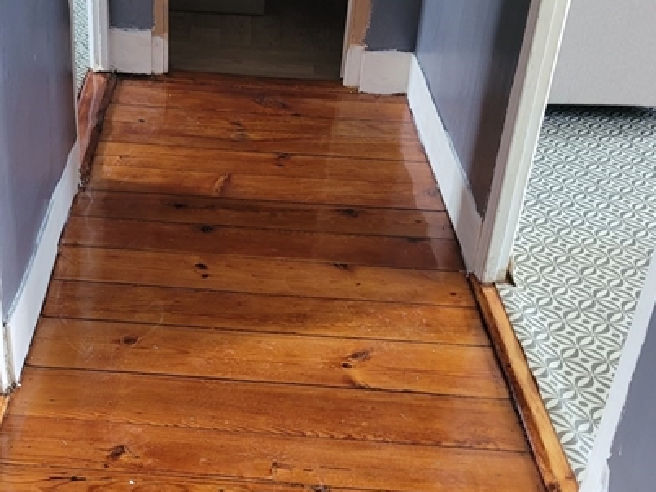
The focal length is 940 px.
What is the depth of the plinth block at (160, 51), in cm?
345.5
